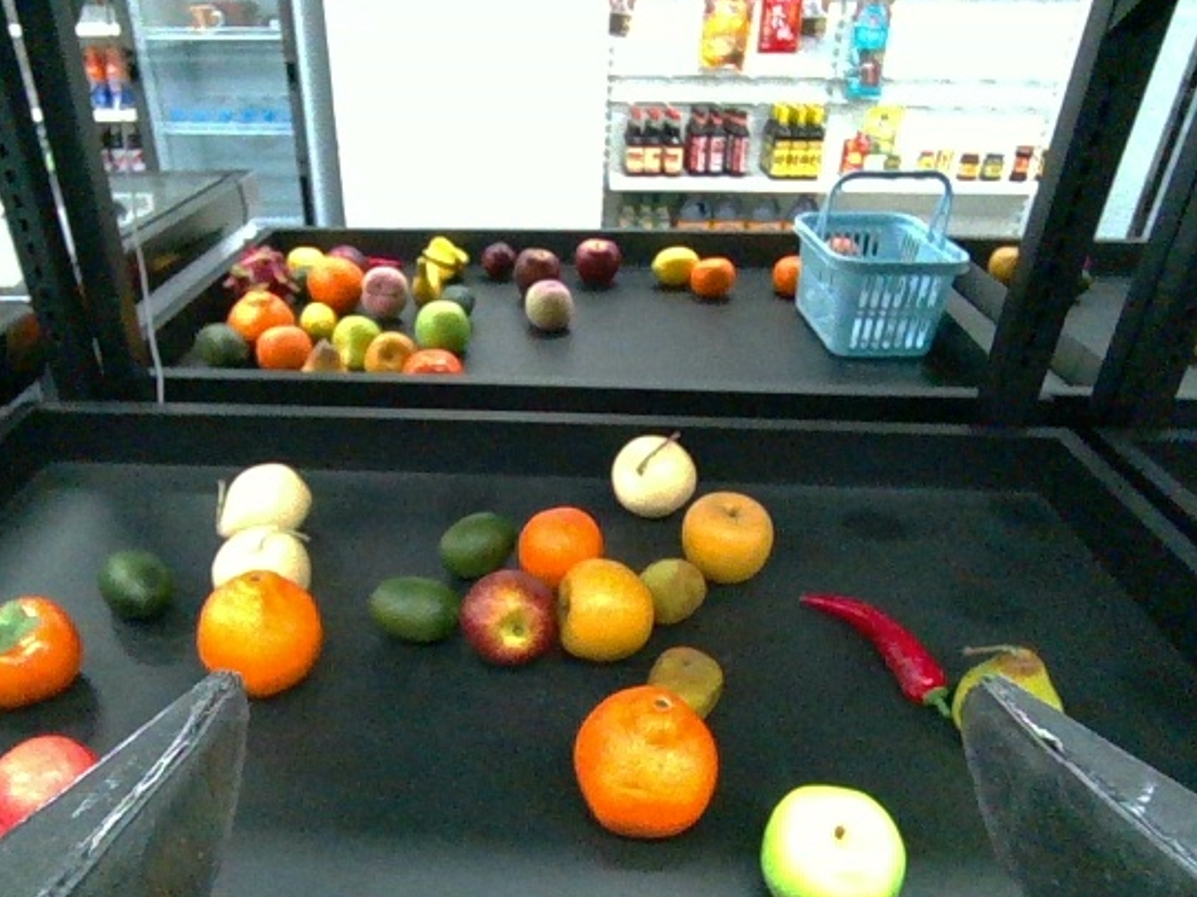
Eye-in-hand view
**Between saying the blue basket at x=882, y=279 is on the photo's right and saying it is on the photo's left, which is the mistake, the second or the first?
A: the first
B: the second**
B

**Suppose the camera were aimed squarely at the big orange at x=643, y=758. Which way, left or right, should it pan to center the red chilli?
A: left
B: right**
B

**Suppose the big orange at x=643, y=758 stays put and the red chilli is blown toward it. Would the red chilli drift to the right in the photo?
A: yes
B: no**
B

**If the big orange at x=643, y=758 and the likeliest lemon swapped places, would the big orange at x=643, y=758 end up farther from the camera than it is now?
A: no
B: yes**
B

